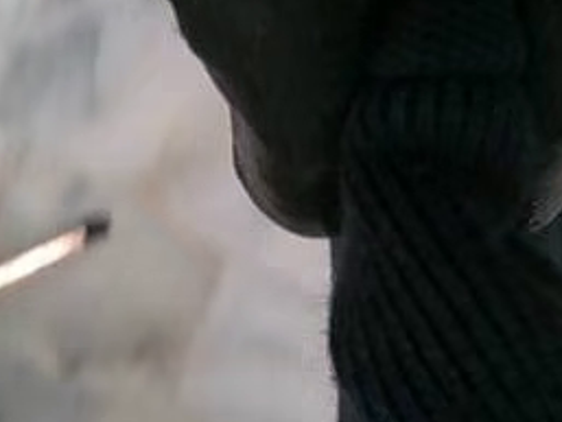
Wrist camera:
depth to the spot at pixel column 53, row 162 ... 105.7 cm
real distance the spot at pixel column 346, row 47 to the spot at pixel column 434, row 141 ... 0.9 cm
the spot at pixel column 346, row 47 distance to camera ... 6.3 cm
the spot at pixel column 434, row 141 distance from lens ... 6.0 cm
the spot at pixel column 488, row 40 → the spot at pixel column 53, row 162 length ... 103.5 cm
